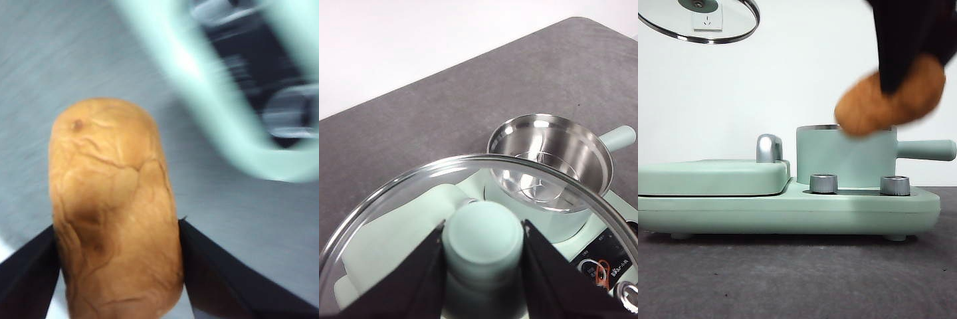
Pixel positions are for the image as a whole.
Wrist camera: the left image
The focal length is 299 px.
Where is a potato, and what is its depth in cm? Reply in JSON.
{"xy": [114, 213], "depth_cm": 9.9}
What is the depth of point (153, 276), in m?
0.099
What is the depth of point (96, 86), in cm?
25.8
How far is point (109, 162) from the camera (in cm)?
10.0
